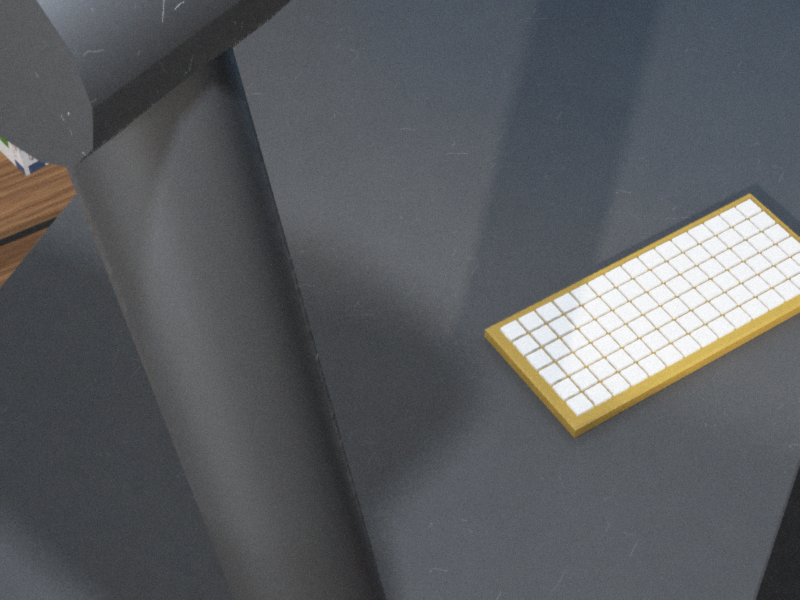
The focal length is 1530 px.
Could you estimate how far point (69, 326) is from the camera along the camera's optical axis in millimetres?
1356

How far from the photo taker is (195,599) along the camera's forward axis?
3.853 ft

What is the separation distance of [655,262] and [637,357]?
112mm

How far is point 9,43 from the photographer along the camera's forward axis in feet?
1.831

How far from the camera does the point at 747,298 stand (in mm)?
1342

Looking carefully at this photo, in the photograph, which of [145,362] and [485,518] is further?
[485,518]

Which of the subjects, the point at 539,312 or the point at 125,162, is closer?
the point at 125,162

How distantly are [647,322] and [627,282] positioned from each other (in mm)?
48

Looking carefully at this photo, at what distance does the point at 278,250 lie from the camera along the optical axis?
681mm

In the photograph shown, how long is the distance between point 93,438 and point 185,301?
647 mm

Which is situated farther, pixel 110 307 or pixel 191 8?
pixel 110 307

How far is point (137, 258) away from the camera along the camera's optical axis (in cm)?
64.6

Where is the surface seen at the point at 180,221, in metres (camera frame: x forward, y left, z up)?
(0.632, 0.090, 0.032)

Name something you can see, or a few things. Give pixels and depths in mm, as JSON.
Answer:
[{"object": "keyboard", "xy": [655, 314], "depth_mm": 1331}]

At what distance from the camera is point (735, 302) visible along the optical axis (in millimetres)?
1343

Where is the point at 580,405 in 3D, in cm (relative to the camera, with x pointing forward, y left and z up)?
(126.8, -14.9, -8.7)

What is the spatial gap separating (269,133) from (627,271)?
1.278 ft

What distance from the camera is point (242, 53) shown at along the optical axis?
5.238 ft
